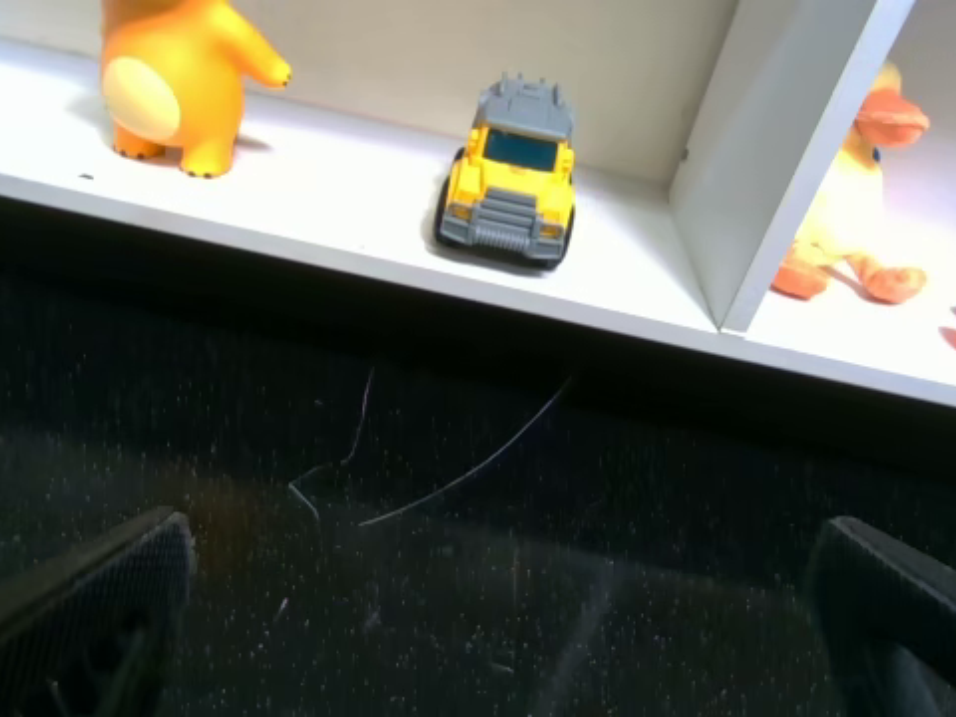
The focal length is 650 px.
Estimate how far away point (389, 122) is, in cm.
44.8
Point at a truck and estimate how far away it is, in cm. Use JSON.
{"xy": [504, 206], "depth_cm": 26.9}
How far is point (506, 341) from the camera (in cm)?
41.8
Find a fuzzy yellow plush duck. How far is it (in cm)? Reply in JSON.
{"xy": [841, 228], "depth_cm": 33.6}
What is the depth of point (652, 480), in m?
0.34
